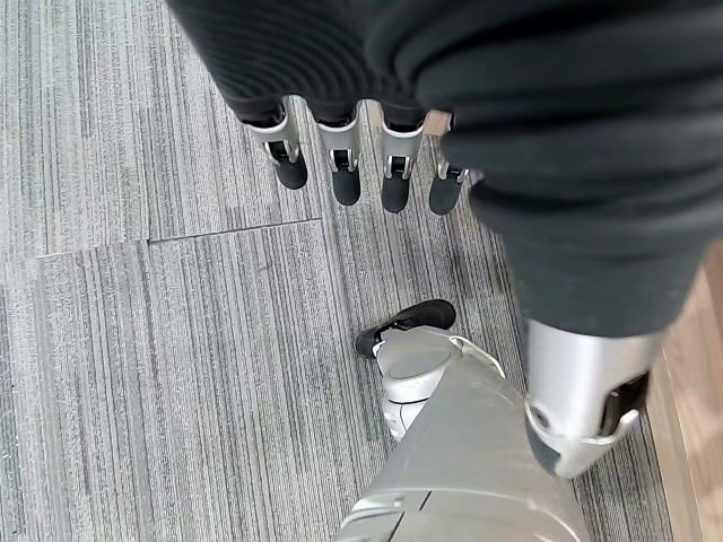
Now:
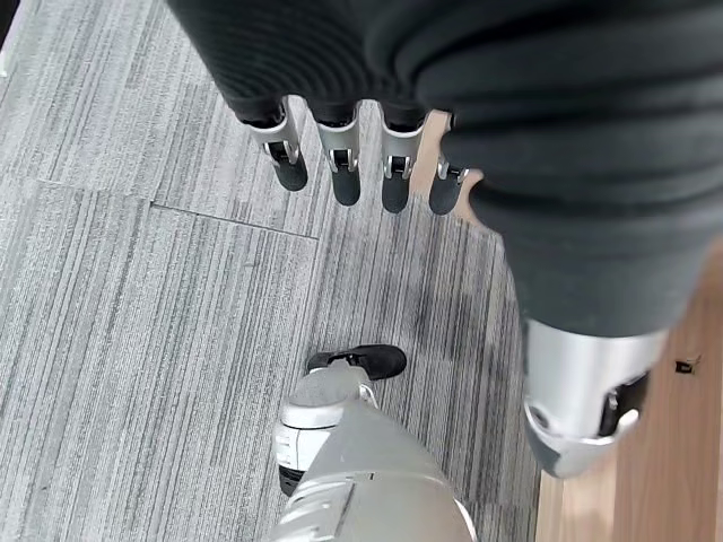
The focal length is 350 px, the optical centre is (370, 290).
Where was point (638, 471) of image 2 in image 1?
out of view
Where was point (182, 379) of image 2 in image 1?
[240, 401]
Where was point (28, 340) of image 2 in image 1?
[86, 412]
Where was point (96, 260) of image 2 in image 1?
[118, 315]
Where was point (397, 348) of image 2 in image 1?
[440, 300]
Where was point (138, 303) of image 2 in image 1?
[172, 342]
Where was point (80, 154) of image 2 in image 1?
[65, 218]
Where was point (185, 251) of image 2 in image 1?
[197, 276]
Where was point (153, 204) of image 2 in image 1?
[150, 242]
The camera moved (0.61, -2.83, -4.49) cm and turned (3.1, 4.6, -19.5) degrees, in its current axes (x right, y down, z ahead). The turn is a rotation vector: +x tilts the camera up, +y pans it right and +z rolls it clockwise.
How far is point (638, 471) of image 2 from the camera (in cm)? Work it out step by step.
Match in image 1: out of view, so can't triangulate
Depth ≈ 66.8 cm
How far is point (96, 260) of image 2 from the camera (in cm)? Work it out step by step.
Match in image 1: (118, 315)
Lens distortion: small
Without the rotation = (118, 315) rotated by (-3.1, -4.6, 19.5) degrees = (77, 240)
Parallax in y = 240 - 260 = -20 px
Pixels from centre = 240 - 290 = -50 px
Depth = (focal length × move down - pixels from centre × move ahead) / parallax = (350 × (-2.83) - (-50) × (-4.49)) / (-20) = (-990.5 - 224.5) / (-20) = -1215 / (-20) = 60.8 cm
